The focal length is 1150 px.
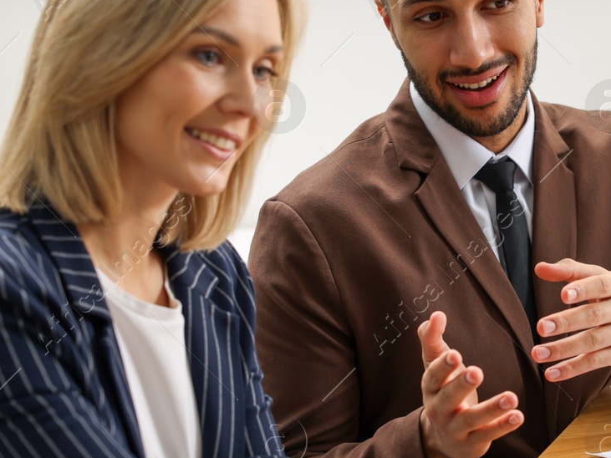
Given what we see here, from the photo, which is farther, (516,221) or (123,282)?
(516,221)

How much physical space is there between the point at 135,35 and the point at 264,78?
0.17m

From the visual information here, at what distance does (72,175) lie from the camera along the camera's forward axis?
1090mm

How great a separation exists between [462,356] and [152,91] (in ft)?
2.13

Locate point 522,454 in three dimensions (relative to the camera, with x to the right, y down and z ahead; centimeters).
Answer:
(30, 31, 157)

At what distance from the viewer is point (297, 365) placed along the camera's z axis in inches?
59.9

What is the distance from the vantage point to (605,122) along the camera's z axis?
1841 mm

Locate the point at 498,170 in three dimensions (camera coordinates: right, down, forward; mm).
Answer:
(282, -86, 1663)

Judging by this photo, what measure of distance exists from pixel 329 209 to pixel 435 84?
0.86 feet

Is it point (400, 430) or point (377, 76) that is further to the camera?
point (377, 76)

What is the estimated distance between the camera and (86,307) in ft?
3.43

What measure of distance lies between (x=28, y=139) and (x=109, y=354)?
220 mm

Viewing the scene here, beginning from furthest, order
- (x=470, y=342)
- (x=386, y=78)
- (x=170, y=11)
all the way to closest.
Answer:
(x=386, y=78), (x=470, y=342), (x=170, y=11)

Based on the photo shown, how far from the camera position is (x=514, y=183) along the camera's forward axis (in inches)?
66.3

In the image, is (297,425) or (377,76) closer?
(297,425)

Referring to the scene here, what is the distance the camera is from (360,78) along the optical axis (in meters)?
2.96

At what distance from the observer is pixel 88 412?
98 centimetres

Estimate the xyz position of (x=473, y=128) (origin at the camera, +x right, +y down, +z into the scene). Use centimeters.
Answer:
(25, -15, 169)

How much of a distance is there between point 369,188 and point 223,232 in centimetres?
38

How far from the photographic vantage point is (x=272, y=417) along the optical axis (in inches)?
57.3

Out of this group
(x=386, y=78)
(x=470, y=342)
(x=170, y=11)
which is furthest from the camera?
(x=386, y=78)

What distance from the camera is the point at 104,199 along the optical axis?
1.11 meters

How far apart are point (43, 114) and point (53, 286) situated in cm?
17
